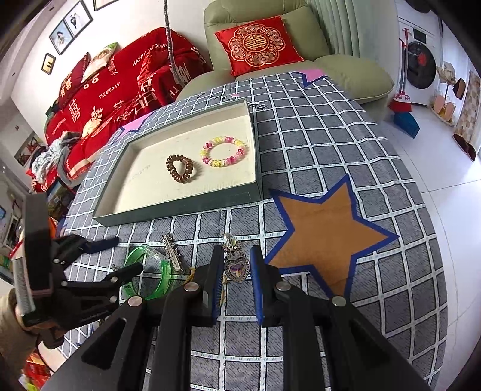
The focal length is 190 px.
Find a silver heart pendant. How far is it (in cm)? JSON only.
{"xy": [236, 266], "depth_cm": 12.6}
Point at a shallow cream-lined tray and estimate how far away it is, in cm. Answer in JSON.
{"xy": [141, 190], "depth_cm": 29.6}
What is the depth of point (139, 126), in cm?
50.8
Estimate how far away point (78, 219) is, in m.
0.339
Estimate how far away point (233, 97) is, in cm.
40.0
